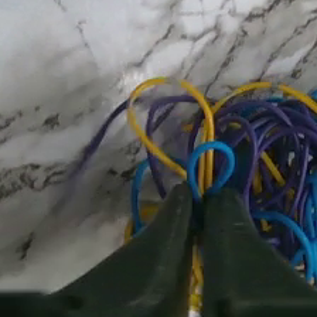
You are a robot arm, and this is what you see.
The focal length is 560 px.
(1) At what distance from the camera does the spot at x=201, y=88 appear? Tell me briefly.
Solution: 17.2 cm.
(2) What distance separates the spot at x=63, y=74 from the camera? Tell me briefly.
Solution: The camera is 15.1 cm from the spot at x=63, y=74.
(3) What distance separates the spot at x=189, y=236 from the camera? Tell me briefly.
Solution: Approximately 10.3 cm.
(4) Straight-line distance, the spot at x=198, y=221 to the spot at x=189, y=236? Tell me briefly.
Solution: Looks like 2.0 cm.
(5) Verify: the spot at x=284, y=97 has smaller depth from the camera than the spot at x=153, y=300. Reply YES or NO.
Solution: NO
